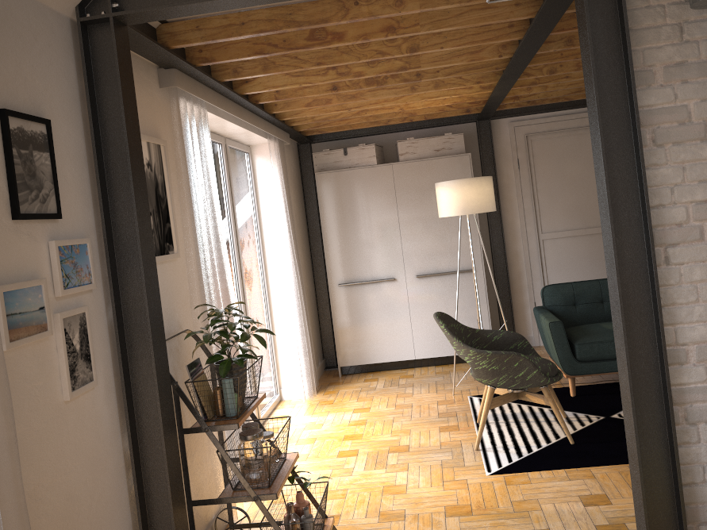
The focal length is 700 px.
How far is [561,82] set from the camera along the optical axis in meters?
5.42

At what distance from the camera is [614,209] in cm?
247

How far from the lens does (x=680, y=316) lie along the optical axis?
2513mm

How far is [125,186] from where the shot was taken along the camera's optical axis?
2.64 metres

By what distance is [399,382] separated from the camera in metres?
6.42

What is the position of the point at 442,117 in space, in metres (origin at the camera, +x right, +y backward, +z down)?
(0.86, -6.70, -1.42)

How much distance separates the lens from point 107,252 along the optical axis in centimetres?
261

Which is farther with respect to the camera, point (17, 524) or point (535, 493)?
point (535, 493)

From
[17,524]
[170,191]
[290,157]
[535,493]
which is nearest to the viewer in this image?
[17,524]

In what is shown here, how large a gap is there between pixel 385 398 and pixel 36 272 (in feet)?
13.3

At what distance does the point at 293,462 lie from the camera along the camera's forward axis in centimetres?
331

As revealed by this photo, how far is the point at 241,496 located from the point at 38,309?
4.07 feet

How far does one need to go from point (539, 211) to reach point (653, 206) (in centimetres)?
474

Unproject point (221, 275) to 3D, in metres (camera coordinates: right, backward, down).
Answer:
(-0.73, -3.92, 0.06)

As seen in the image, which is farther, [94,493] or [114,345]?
[114,345]

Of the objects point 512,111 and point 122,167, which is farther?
point 512,111

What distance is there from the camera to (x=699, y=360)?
99.2 inches

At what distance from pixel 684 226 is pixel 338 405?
3.83 meters

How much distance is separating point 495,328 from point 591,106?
16.5ft

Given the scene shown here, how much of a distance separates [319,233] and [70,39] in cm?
477

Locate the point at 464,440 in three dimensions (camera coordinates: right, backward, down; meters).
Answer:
(0.72, -4.61, 1.13)

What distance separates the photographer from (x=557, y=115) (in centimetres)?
707

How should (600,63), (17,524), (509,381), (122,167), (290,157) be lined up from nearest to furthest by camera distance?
(17,524) → (600,63) → (122,167) → (509,381) → (290,157)
